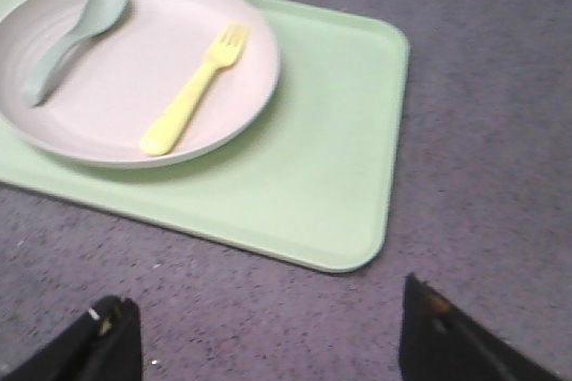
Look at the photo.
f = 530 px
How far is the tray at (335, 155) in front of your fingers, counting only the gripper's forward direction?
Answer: 0.278 meters
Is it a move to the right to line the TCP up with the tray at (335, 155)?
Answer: yes
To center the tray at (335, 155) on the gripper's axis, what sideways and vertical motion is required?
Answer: right by 0.054 meters and down by 0.046 meters
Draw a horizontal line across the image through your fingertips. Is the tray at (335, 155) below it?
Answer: no
